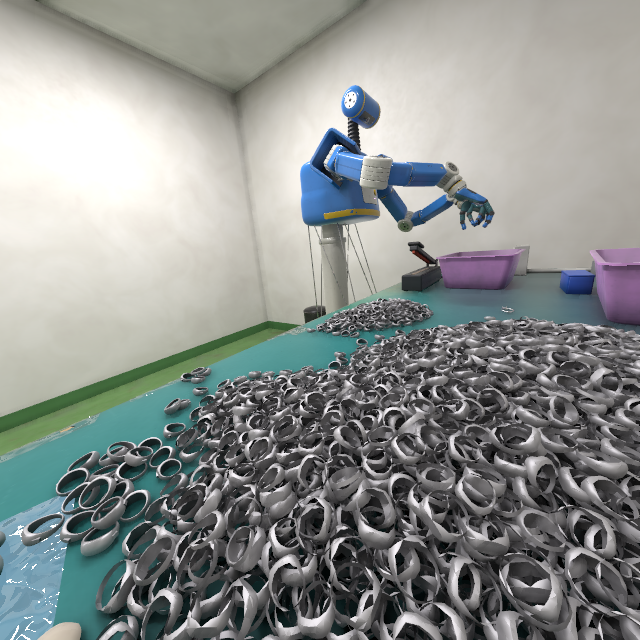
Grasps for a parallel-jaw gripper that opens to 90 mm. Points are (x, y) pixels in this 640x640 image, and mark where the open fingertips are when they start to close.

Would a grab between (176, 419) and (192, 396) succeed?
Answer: No

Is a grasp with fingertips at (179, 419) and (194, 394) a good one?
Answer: No

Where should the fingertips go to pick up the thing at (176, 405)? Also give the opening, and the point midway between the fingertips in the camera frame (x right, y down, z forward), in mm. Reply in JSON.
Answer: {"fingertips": [[166, 420], [185, 397]], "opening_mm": 55, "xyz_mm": [-202, 124, 368]}

